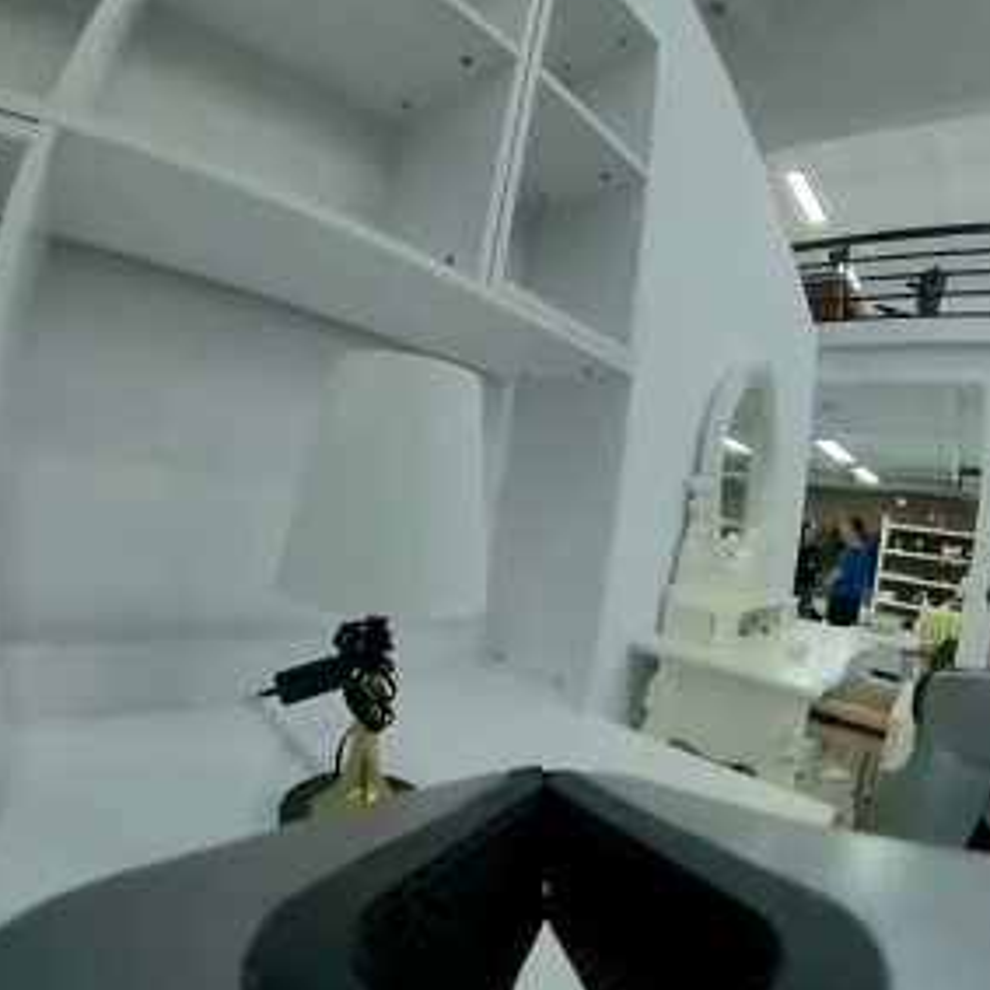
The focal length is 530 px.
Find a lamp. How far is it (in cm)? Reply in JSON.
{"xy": [390, 508], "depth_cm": 33.0}
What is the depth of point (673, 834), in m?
0.078
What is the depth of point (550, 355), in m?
0.724
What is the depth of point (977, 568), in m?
3.217
